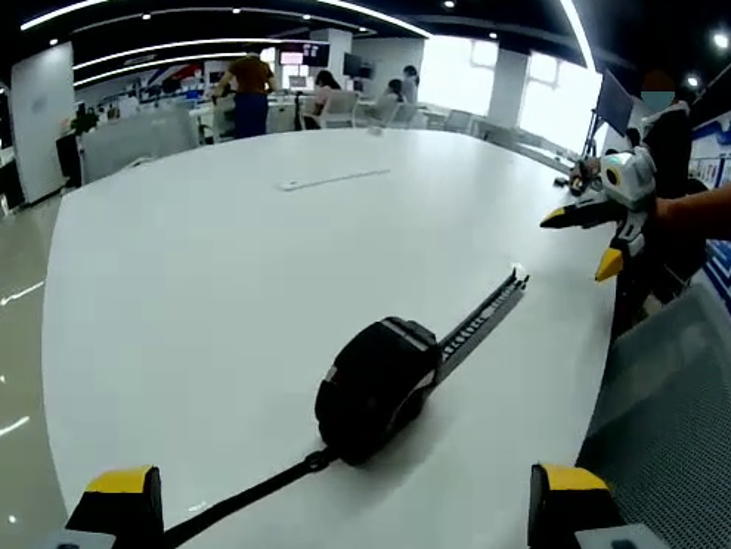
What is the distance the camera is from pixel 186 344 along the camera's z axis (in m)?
0.249

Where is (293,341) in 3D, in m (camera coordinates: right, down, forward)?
(-0.065, 0.059, 0.270)

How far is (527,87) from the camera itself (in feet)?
13.524

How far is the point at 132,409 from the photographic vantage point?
0.183 m

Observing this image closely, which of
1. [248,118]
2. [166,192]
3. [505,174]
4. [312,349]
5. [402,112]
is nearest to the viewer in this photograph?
[312,349]

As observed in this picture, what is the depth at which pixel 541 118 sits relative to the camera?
4.209 metres

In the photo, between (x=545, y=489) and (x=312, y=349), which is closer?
(x=545, y=489)

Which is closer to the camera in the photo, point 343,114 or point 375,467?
point 375,467

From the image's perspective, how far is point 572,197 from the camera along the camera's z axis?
40.97 inches

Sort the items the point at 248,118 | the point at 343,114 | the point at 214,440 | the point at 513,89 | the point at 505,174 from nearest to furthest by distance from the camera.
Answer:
1. the point at 214,440
2. the point at 505,174
3. the point at 248,118
4. the point at 343,114
5. the point at 513,89

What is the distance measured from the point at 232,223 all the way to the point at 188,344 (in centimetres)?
25.0

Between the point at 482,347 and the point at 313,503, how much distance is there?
0.215 meters

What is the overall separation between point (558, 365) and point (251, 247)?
1.305 feet

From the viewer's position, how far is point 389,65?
5446 mm

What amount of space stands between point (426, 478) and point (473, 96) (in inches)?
239.60

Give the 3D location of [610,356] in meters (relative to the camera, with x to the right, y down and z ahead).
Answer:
(0.331, 0.096, 0.317)

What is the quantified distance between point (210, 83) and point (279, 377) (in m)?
6.494

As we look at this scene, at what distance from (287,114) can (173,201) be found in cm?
320.6

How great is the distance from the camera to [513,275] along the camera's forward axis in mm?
398

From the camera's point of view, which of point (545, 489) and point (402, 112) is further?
point (402, 112)

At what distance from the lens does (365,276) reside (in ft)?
1.202

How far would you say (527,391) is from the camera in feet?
0.817

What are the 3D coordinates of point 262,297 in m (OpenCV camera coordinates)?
(-0.108, 0.022, 0.315)
